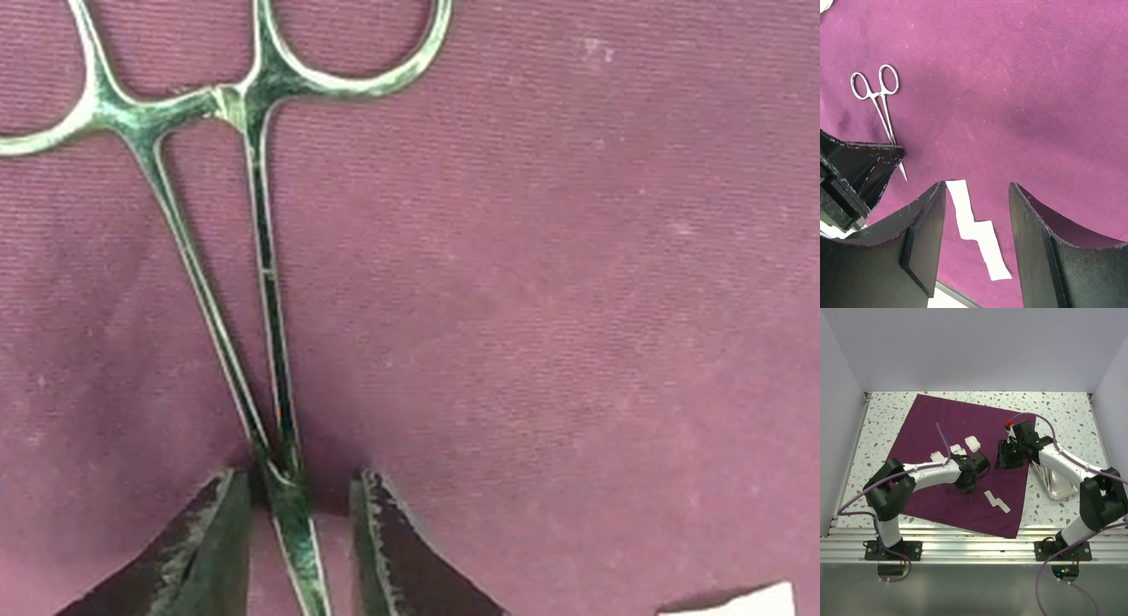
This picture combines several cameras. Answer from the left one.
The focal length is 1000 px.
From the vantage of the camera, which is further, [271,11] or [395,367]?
[395,367]

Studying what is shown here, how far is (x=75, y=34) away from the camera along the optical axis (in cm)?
11.7

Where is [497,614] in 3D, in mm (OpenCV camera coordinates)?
(8, 29, 93)

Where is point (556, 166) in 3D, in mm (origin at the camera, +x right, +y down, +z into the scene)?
(19, -18, 132)

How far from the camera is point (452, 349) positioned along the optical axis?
142 mm

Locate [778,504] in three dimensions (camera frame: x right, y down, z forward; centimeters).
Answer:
(5.9, 3.2, 16.3)

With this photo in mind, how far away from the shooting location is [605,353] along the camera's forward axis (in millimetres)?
146

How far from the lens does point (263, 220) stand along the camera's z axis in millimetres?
130

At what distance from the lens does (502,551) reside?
0.523 ft

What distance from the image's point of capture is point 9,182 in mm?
122

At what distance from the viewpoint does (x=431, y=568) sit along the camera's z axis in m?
0.104

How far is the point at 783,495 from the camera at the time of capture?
162 mm

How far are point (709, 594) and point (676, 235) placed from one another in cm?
6.7

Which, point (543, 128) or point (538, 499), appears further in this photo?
point (538, 499)

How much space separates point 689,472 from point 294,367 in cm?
6.5

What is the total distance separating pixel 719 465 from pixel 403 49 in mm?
82

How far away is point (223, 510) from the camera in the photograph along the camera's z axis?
0.125 metres

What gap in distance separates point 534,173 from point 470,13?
0.89 inches

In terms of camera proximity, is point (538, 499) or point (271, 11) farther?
point (538, 499)

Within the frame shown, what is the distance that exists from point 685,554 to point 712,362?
36 mm
